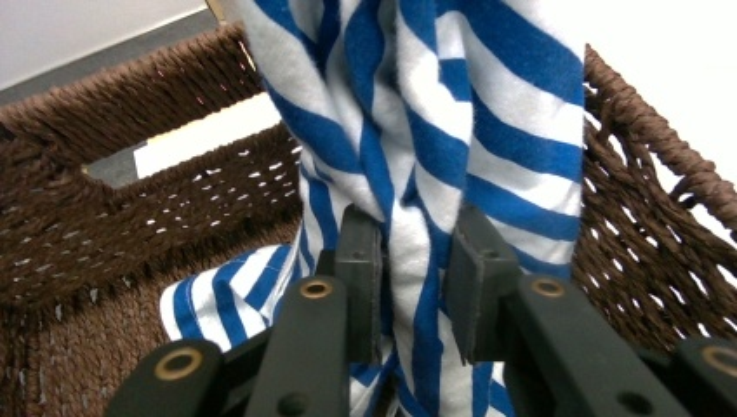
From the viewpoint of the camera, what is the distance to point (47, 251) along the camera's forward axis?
6.68 inches

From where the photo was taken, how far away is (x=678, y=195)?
91 mm

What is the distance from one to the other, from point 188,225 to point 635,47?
30.5 cm

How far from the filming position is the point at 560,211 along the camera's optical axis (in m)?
0.090

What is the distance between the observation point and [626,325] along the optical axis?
5.11 inches

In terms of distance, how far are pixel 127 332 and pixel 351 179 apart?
18.1cm

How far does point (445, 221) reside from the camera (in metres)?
0.085

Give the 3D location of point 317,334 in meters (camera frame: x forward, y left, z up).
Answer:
(0.060, 0.008, -0.020)

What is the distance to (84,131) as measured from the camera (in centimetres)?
12.9

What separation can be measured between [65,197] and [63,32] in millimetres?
1288

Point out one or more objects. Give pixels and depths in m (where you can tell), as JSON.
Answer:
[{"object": "cloth", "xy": [487, 113]}, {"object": "basket wall", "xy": [105, 226], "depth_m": 0.172}]

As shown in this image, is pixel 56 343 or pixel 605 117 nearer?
pixel 605 117

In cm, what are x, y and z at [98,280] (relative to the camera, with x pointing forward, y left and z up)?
(20.4, 14.8, -3.9)

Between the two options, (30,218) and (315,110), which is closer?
(315,110)

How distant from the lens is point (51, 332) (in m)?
0.200

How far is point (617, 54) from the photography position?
253mm

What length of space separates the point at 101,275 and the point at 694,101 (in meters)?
0.361

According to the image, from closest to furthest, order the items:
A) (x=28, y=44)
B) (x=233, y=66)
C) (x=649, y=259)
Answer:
1. (x=649, y=259)
2. (x=233, y=66)
3. (x=28, y=44)
